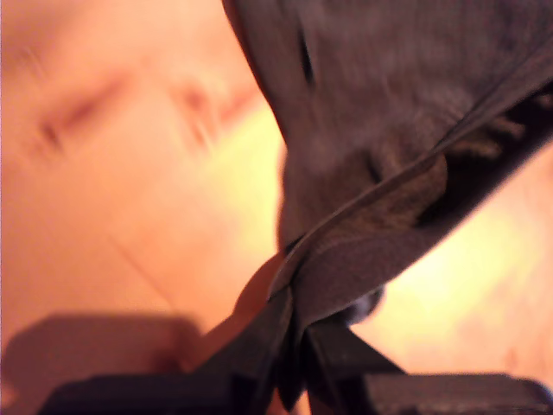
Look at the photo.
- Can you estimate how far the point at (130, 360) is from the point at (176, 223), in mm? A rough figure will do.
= 63
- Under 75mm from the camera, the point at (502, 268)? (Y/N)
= N.
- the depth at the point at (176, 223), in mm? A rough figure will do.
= 181
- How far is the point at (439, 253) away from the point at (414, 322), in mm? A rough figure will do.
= 34
